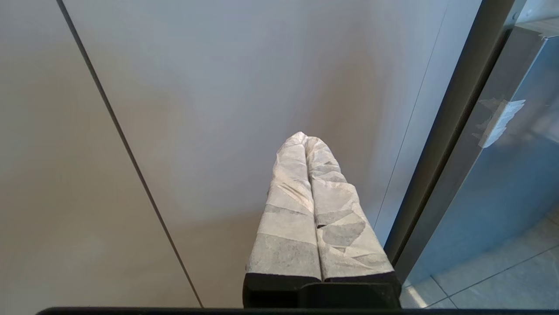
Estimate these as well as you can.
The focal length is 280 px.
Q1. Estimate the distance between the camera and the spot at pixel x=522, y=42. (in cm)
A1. roughly 42.0 centimetres

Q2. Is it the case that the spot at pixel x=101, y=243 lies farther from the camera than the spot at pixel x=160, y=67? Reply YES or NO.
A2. YES

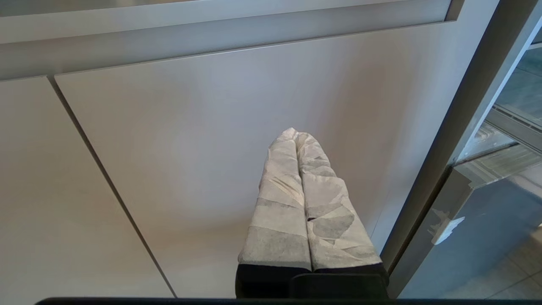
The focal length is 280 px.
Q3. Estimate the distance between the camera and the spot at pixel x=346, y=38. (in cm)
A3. roughly 29.0 centimetres

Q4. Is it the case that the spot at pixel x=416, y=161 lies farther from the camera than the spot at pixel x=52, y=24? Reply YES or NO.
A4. YES

